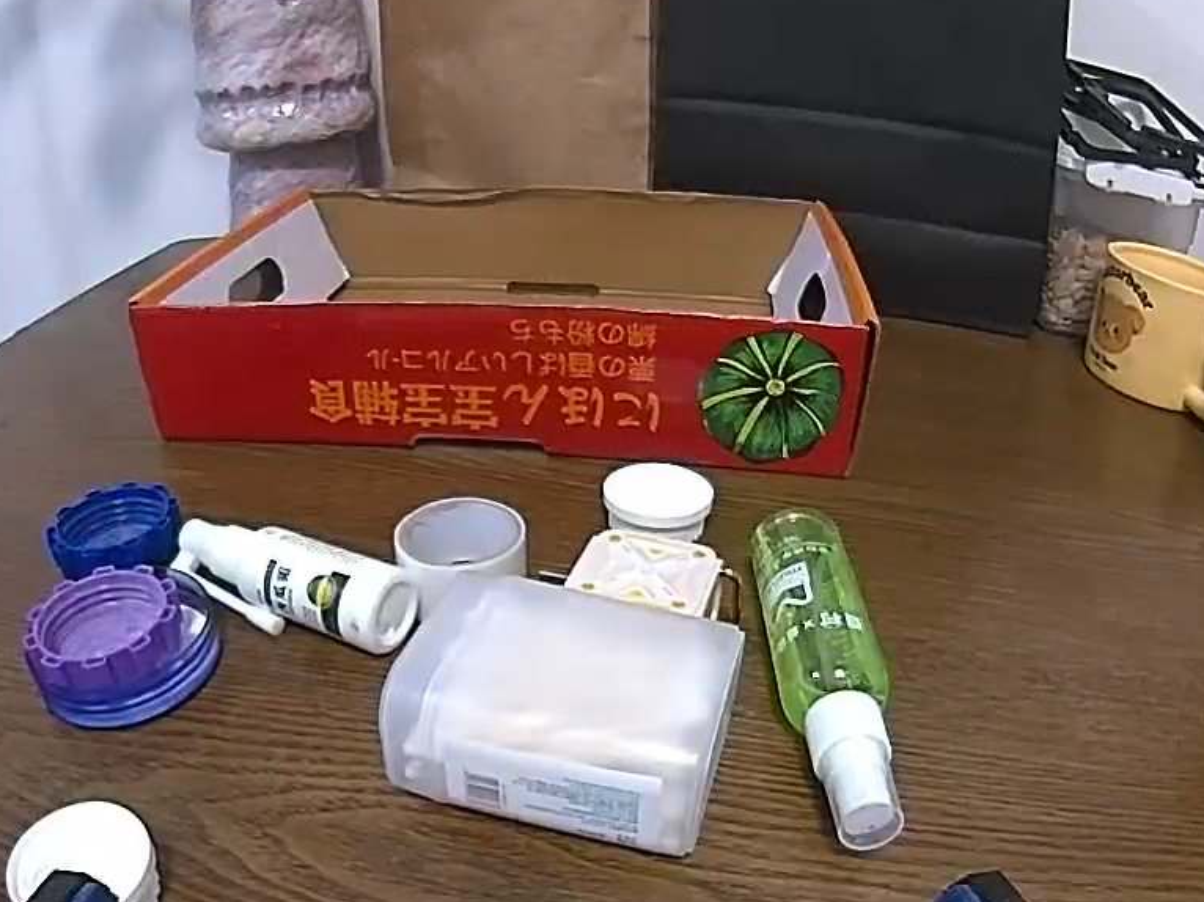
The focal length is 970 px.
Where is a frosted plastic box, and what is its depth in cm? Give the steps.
Position in the image: (557, 707)
Edge pixels: (390, 667), (722, 746)
Apparent size = sqrt((722 - 390)^2 + (746 - 667)^2) = 341 px
True size: about 8.4 cm
Depth = focal length * true size / apparent size = 970 * 8.4 / 341 = 23.9 cm
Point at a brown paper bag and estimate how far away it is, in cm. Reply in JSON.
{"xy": [513, 13], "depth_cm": 56.5}
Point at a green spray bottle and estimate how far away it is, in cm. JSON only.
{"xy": [827, 665], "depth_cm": 25.8}
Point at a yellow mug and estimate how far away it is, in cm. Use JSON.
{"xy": [1168, 338], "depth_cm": 44.0}
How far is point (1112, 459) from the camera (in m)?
0.412
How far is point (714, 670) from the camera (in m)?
0.239
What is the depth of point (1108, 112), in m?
0.447
